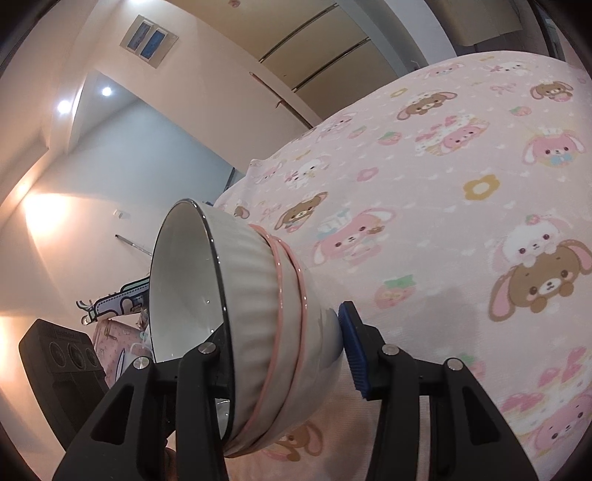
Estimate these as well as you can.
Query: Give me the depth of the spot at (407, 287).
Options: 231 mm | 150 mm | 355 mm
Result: 150 mm
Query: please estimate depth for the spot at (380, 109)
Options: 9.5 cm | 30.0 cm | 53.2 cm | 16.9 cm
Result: 30.0 cm
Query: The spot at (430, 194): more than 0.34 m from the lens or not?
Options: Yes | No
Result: No
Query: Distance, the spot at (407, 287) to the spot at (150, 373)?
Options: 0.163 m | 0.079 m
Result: 0.163 m
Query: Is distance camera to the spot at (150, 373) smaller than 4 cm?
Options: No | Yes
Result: No
